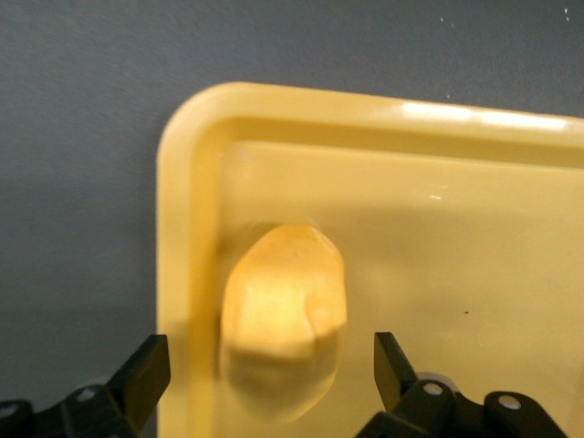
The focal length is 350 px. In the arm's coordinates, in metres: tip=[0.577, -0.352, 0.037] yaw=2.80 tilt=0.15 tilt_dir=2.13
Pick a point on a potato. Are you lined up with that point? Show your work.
Potato: at (286, 319)
Where the gripper would land: (272, 356)
Gap right in the image ≈ 0.007 m
Gap up in the image ≈ 0.020 m
Image right, in the arm's axes = (cos(yaw), sin(yaw)) = (cos(2.80), sin(2.80)) = (-0.942, 0.335)
Image up, in the arm's axes = (-sin(yaw), cos(yaw)) = (-0.335, -0.942)
Move = gap right × image right + gap up × image up = 0.007 × (-0.942, 0.335) + 0.020 × (-0.335, -0.942) = (-0.013, -0.016) m
Goal = tip + move = (0.577, -0.352) + (-0.013, -0.016) = (0.564, -0.368) m
Distance to move = √((-0.013)² + (-0.016)²) = 0.021 m
Lined up (within 0.02 m)? 0.021 ≥ 0.02, so no
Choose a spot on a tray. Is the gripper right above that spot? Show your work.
Tray: at (438, 211)
Where the gripper would land: (272, 356)
Gap right in the image ≈ 0.098 m
Gap up in the image ≈ 0.060 m
Image right, in the arm's axes = (cos(yaw), sin(yaw)) = (cos(2.80), sin(2.80)) = (-0.942, 0.335)
Image up, in the arm's axes = (-sin(yaw), cos(yaw)) = (-0.335, -0.942)
Move = gap right × image right + gap up × image up = 0.098 × (-0.942, 0.335) + 0.060 × (-0.335, -0.942) = (-0.112, -0.024) m
Goal = tip + move = (0.577, -0.352) + (-0.112, -0.024) = (0.465, -0.376) m
Distance to move = √((-0.112)² + (-0.024)²) = 0.115 m
Lined up (within 0.02 m)? 0.115 ≥ 0.02, so no
